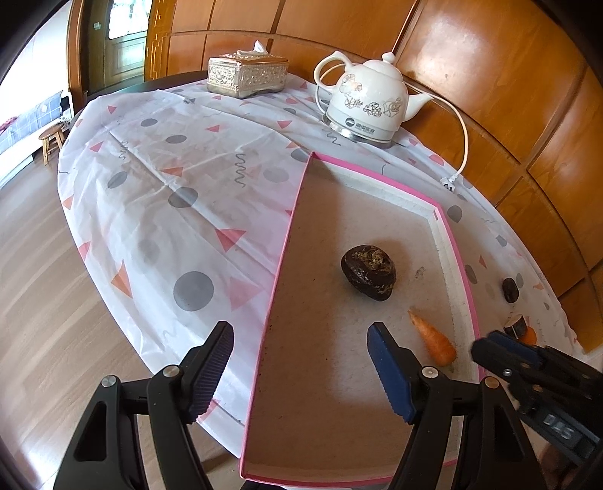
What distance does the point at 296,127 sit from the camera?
0.346m

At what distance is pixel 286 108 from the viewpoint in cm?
40.3

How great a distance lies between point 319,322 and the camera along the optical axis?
0.536 ft

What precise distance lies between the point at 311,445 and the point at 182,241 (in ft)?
0.585

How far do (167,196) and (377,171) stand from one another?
11.10 inches

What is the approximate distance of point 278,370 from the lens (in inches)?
5.38

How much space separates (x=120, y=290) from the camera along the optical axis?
15.6cm

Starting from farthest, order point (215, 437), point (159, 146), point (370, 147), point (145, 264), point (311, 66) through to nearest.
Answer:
point (311, 66)
point (370, 147)
point (159, 146)
point (145, 264)
point (215, 437)

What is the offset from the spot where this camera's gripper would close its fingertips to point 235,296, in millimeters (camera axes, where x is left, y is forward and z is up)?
(46, 30, 11)

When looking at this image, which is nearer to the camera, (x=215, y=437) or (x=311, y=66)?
(x=215, y=437)

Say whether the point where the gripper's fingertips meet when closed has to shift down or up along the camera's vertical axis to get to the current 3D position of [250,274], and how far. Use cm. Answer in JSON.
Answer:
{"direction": "up", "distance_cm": 2.5}

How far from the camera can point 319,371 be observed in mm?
142

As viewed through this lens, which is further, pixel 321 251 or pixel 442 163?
pixel 442 163

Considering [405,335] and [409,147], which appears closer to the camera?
[405,335]

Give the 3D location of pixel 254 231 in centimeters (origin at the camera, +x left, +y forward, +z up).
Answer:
(3.9, 19.8, 2.7)

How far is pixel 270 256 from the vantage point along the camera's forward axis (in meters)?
0.187

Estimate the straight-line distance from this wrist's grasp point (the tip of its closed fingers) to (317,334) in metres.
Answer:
0.034

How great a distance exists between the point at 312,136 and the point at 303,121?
60 millimetres

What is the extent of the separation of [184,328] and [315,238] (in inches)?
5.24

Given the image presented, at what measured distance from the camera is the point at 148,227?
171 millimetres

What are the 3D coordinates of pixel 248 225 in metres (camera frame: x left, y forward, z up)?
(0.045, 0.200, 0.033)

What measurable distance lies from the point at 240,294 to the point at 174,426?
0.392ft

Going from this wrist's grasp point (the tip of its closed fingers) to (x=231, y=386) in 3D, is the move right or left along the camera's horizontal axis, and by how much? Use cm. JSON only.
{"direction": "left", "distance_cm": 4.5}

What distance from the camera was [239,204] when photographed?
0.698 ft

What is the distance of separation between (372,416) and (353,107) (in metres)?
0.440

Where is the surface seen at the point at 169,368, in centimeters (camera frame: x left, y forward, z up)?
(4.8, 6.9, -3.9)

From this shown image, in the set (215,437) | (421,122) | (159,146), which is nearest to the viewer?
(215,437)
